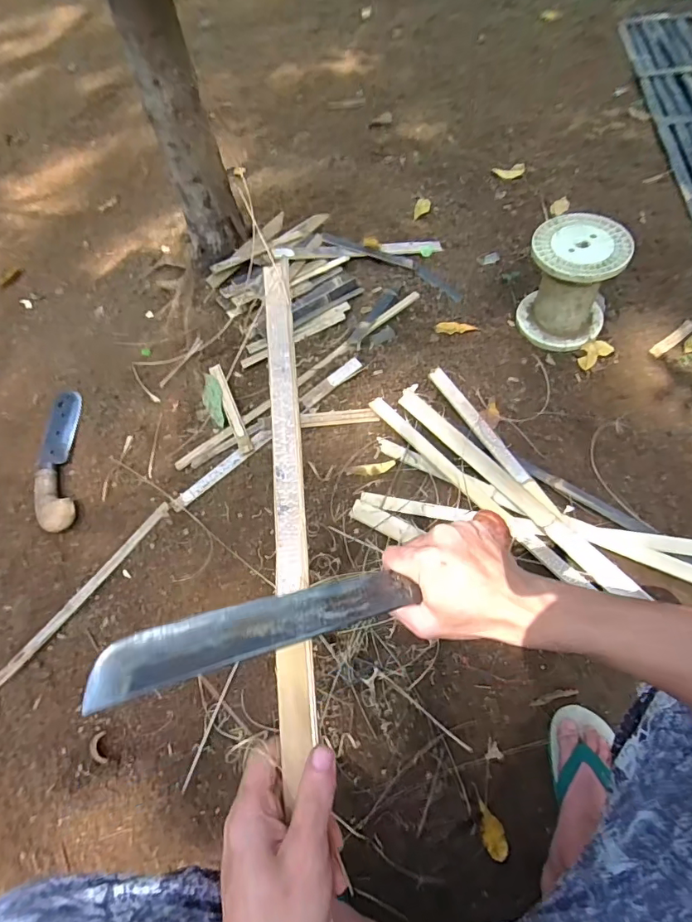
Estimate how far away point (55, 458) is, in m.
1.03
